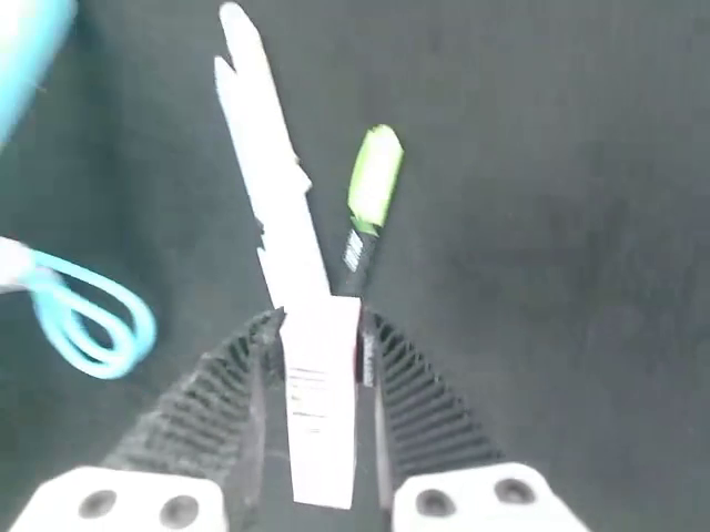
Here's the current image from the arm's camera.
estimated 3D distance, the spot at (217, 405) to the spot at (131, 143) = 19cm
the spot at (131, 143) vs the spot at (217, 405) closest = The spot at (217, 405)
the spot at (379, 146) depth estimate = 24cm
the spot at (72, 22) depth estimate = 24cm
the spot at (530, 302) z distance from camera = 26cm
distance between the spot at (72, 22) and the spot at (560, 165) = 25cm
